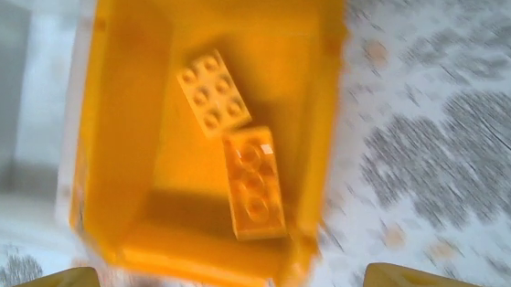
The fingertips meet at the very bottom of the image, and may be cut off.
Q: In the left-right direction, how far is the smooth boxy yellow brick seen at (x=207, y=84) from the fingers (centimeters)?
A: 1.2 centimeters to the left
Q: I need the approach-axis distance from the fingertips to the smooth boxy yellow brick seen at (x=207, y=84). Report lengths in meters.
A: about 0.149 meters
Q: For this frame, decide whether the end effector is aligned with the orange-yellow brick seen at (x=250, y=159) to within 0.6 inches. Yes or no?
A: no
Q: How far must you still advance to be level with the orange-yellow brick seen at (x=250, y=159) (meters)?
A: about 0.127 meters
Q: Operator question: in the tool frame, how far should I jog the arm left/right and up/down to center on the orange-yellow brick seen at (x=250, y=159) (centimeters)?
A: 1.4 centimeters to the right, then 2.9 centimeters down
